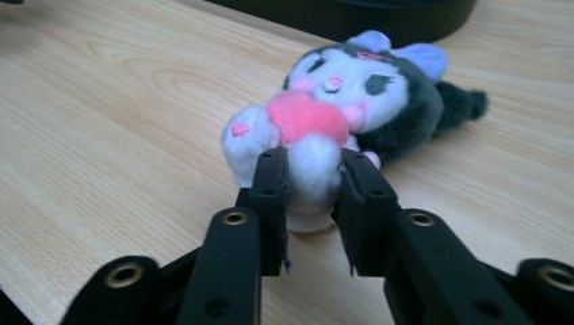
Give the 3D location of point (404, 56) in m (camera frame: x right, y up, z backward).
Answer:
(0.053, 0.047, -0.131)

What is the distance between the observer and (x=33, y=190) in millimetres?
157

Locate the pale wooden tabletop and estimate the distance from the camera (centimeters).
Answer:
(100,122), 18.3 centimeters

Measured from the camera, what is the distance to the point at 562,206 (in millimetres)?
135

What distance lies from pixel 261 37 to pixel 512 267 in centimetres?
20.7

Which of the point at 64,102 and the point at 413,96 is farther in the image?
the point at 64,102

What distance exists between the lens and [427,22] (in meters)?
0.192

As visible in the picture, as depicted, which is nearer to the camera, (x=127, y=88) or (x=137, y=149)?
(x=137, y=149)

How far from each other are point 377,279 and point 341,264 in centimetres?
1.5

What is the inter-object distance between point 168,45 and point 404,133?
196 mm

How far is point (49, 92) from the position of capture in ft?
0.664

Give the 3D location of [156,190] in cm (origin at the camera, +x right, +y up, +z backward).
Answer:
(-6.7, -1.5, -15.2)

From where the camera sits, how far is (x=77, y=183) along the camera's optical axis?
0.158 metres

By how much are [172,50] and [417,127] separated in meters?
0.190

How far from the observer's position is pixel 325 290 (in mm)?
121

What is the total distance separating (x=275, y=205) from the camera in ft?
0.226

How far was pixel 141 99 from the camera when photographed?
7.60 inches
